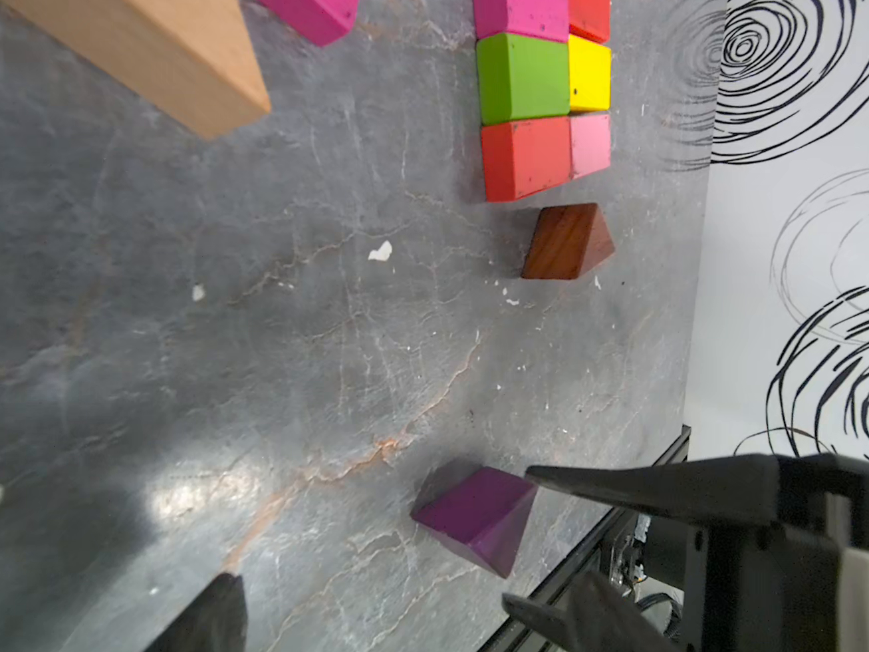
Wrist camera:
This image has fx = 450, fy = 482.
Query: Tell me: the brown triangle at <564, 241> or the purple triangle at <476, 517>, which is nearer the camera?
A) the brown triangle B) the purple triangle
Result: B)
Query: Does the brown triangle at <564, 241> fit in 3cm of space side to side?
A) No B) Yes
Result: A)
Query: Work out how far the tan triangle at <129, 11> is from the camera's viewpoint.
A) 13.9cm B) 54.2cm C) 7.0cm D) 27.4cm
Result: C)
